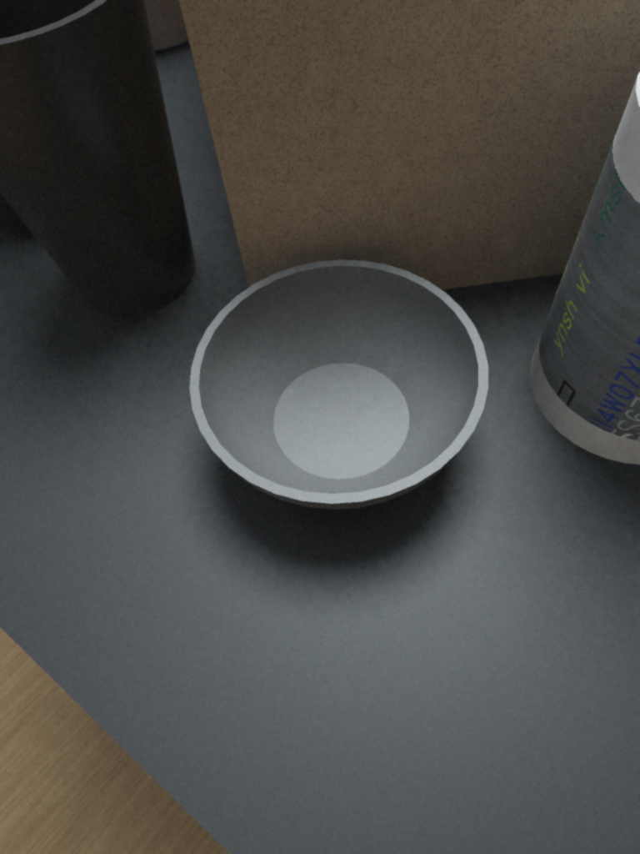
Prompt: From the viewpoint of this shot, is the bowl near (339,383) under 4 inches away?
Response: no

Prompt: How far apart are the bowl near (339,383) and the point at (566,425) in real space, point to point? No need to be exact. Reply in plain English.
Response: As the crow flies, the bowl near (339,383) to the point at (566,425) is 3 inches.

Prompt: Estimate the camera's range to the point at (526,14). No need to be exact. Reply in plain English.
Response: The depth of the point at (526,14) is 6 inches.

